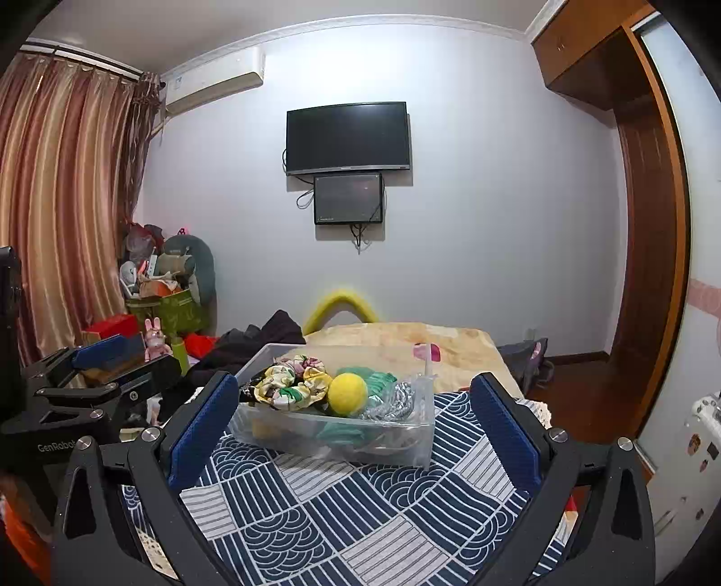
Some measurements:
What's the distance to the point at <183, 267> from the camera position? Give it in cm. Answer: About 155.3cm from the camera.
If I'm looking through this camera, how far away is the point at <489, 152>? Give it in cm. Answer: The camera is 135.8cm from the point at <489, 152>.
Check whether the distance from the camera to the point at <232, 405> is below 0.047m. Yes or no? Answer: no
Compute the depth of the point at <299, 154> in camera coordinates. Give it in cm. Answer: The depth is 145.1cm.
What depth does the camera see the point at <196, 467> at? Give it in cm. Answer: Roughly 7.2cm from the viewpoint.
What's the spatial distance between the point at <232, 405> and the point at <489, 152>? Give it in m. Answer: Around 1.786m, point to point.
